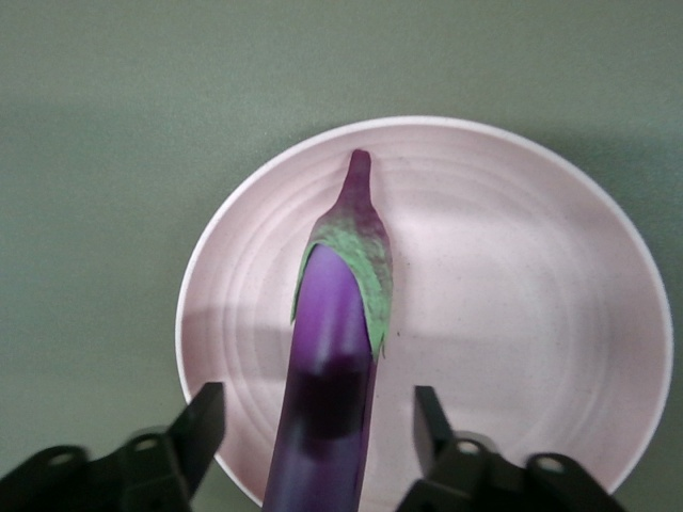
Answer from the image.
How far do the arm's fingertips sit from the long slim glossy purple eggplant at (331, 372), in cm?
about 2.2 centimetres
